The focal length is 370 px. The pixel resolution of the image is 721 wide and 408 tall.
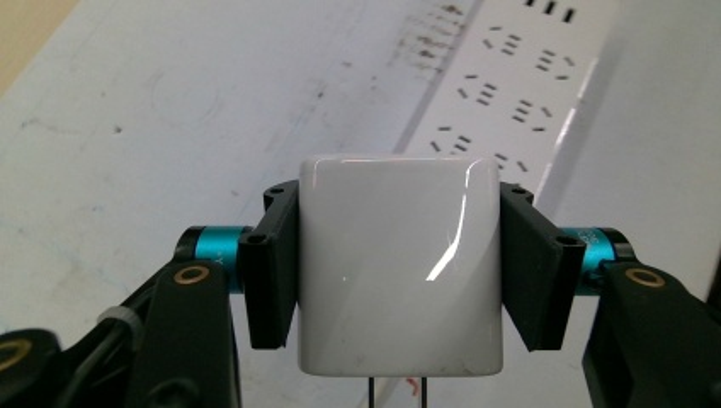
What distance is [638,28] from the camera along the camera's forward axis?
0.284 m

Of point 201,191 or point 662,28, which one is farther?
point 662,28

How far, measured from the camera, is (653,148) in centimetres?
26.3

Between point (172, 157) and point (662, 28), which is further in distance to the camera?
point (662, 28)

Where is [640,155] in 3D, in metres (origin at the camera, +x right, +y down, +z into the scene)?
(0.200, -0.035, 0.262)

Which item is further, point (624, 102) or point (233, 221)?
point (624, 102)

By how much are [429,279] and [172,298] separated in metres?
0.055

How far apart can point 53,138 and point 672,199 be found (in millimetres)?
441

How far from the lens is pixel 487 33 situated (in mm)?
251

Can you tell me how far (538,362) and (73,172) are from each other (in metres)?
0.338

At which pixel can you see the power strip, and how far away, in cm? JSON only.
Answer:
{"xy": [517, 77], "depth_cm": 24.3}

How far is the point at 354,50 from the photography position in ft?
0.918

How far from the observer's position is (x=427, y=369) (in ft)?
0.294

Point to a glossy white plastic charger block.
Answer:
(400, 262)

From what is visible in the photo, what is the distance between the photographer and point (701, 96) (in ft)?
0.894

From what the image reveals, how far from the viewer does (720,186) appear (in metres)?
0.257

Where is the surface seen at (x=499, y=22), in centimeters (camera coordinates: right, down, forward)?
(9.5, -12.5, 25.3)

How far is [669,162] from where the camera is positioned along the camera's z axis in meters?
0.261

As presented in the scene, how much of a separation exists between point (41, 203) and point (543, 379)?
0.353 m
